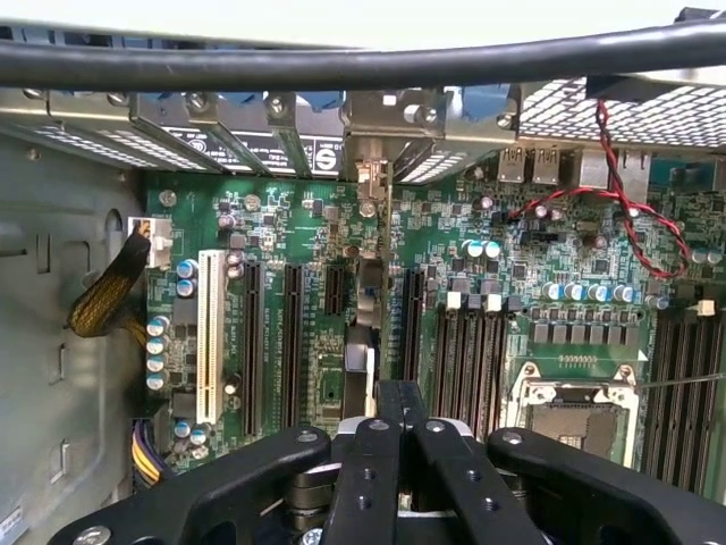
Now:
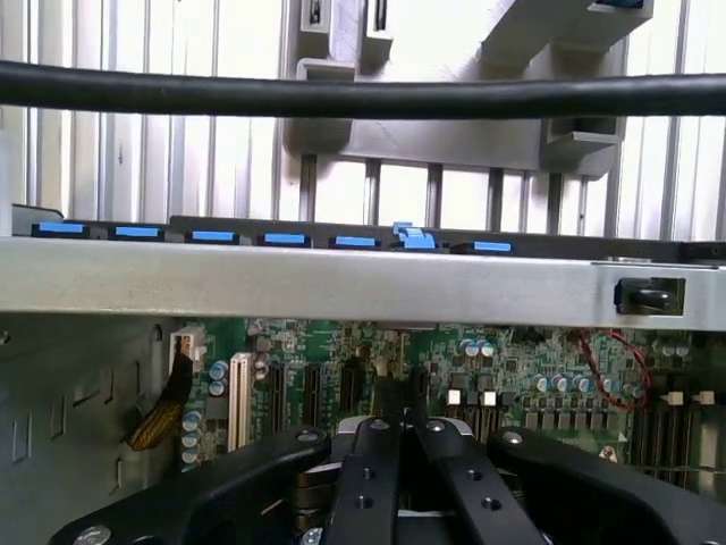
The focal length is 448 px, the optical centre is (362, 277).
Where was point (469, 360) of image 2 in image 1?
[471, 264]
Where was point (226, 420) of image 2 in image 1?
[195, 325]
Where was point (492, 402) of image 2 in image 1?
[497, 307]
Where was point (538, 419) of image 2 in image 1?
[548, 331]
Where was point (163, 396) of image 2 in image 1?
[110, 270]
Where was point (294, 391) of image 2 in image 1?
[273, 295]
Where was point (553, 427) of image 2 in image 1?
[565, 341]
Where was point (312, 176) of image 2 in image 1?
hidden
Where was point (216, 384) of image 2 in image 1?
[184, 283]
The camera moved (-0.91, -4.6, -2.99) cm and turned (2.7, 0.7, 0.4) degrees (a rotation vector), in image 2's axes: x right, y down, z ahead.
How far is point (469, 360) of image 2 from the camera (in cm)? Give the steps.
Same point in image 1: (471, 264)
Lens distortion: small
Without the rotation = (471, 264) rotated by (-2.7, -0.7, -0.4) degrees = (465, 284)
Parallax in y = 284 - 360 = -76 px
Pixels from centre = 284 - 277 = 7 px
Depth = (focal length × move down - pixels from centre × move ahead) / parallax = (448 × (-4.6) - 7 × (-2.99)) / (-76) = (-2060.8 - (-20.93)) / (-76) = -2039.87 / (-76) = 26.8 cm
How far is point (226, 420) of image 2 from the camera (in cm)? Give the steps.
Same point in image 1: (195, 325)
Lens distortion: small
Without the rotation = (195, 325) rotated by (-2.7, -0.7, -0.4) degrees = (188, 348)
Parallax in y = 348 - 420 = -72 px
Pixels from centre = 348 - 277 = 71 px
Depth = (focal length × move down - pixels from centre × move ahead) / parallax = (448 × (-4.6) - 71 × (-2.99)) / (-72) = (-2060.8 - (-212.29)) / (-72) = -1848.51 / (-72) = 25.7 cm
